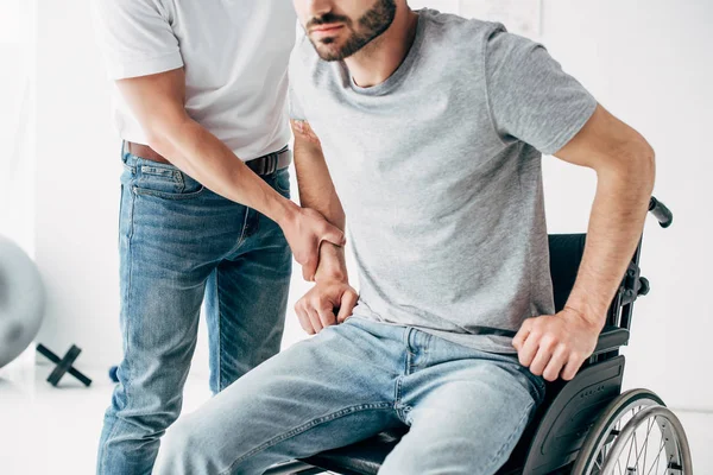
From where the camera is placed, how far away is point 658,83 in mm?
3211

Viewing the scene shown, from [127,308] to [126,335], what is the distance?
0.18 feet

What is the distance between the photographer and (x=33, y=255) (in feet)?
13.4

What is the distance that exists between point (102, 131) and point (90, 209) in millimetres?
365

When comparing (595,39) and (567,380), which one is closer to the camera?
(567,380)

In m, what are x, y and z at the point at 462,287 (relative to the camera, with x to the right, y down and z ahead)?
(0.17, 0.08, 1.41)

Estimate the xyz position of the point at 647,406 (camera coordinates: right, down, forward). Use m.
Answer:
(0.53, 0.31, 1.58)

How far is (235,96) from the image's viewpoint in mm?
1751

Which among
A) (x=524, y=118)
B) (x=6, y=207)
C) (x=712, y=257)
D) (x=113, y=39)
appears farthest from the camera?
(x=6, y=207)

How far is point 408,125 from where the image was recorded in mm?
1381

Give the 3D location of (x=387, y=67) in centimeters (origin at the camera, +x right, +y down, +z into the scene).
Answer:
(5, -28, 141)

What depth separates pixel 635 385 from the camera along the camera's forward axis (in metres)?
3.37

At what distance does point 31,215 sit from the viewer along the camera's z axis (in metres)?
4.09

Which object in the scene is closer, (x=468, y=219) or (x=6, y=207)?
(x=468, y=219)

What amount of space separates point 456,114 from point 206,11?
62 cm

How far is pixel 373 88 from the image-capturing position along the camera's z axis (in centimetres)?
141

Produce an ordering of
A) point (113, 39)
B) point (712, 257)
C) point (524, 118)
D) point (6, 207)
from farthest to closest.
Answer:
point (6, 207) > point (712, 257) > point (113, 39) > point (524, 118)

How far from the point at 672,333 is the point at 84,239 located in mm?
2587

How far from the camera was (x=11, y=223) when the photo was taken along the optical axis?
420cm

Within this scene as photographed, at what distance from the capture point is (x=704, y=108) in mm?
3182

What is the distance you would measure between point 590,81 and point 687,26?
0.39 m

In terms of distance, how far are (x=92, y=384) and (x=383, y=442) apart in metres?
2.68
